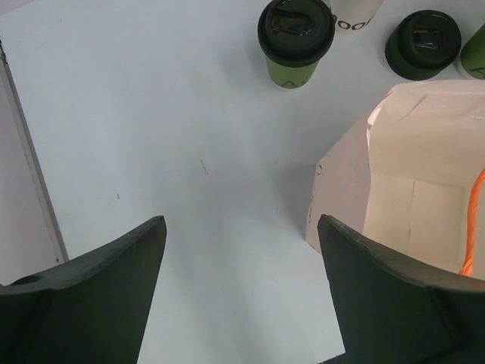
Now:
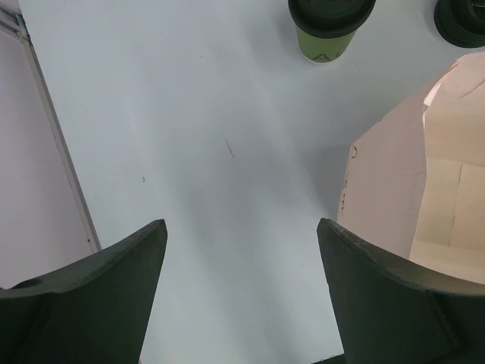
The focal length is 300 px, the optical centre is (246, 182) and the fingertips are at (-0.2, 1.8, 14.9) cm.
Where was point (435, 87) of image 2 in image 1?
[376, 109]
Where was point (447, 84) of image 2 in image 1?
[387, 108]
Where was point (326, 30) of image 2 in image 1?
[291, 60]
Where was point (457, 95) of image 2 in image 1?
[397, 118]
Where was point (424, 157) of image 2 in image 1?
[369, 171]
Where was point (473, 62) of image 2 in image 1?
[405, 90]
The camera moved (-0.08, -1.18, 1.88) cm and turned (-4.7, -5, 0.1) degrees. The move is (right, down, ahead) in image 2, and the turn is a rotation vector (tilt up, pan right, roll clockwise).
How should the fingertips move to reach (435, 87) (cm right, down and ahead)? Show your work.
Same point in image 1: (376, 109)
Lens distortion: small
With the camera's turn undone = (376, 109) rotated by (4.7, 5, -0.1) degrees = (412, 78)
Parallax in x = 412 − 435 = -23 px
Pixels from centre = 412 − 246 = 166 px
Depth = (focal length × move right − pixels from centre × move ahead) / parallax = (300 × (-0.08) − 166 × 1.88) / (-23) = (-24 − 312.08) / (-23) = -336.08 / (-23) = 14.6 cm
Right of the camera = (x − centre x) × depth / focal length = (435 − 246) × 14.6 / 300 = 9.2 cm
Down from the camera = (y − centre y) × depth / focal length = (87 − 182) × 14.6 / 300 = -4.6 cm
Offset = (right, down, depth) − fingertips = (9.2, -4.6, 14.6) − (-0.2, 1.8, 14.9) = (9.4, -6.4, -0.3) cm
Would closing now pinch that exact spot? no
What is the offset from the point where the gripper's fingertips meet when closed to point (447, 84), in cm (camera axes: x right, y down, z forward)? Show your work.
Same point in image 1: (387, 108)
Lens distortion: small
With the camera's turn undone = (387, 108) rotated by (4.7, 5, -0.1) degrees = (424, 77)
Parallax in x = 424 − 447 = -23 px
Pixels from centre = 424 − 246 = 178 px
Depth = (focal length × move right − pixels from centre × move ahead) / parallax = (300 × (-0.08) − 178 × 1.88) / (-23) = (-24 − 334.64) / (-23) = -358.64 / (-23) = 15.6 cm
Right of the camera = (x − centre x) × depth / focal length = (447 − 246) × 15.6 / 300 = 10.5 cm
Down from the camera = (y − centre y) × depth / focal length = (84 − 182) × 15.6 / 300 = -5.1 cm
Offset = (right, down, depth) − fingertips = (10.5, -5.1, 15.6) − (-0.2, 1.8, 14.9) = (10.7, -6.9, 0.7) cm
Would closing now pinch that exact spot? no
